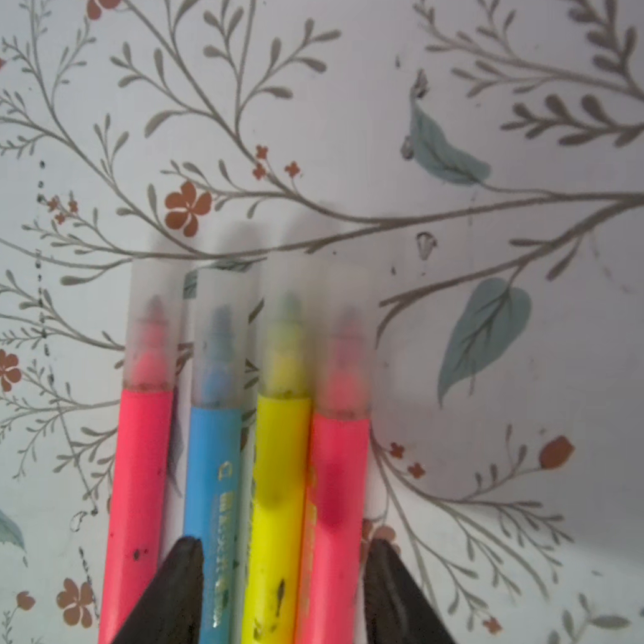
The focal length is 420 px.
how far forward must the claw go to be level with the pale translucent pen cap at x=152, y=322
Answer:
roughly 0.048 m
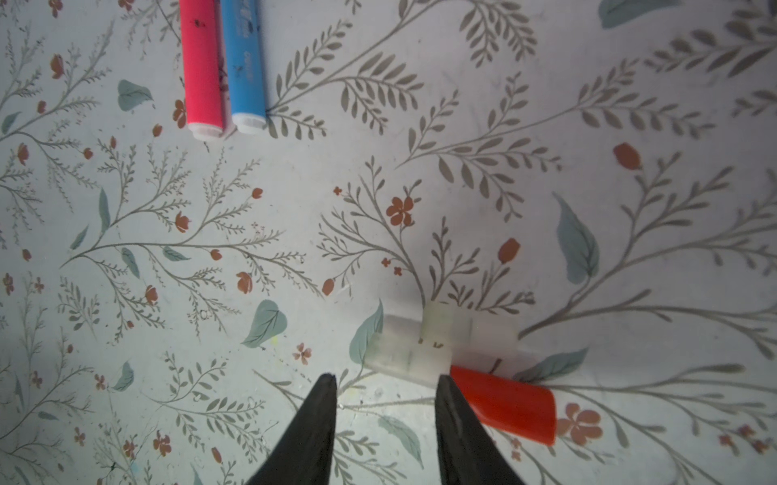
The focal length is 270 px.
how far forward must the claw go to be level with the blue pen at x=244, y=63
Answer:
roughly 0.090 m
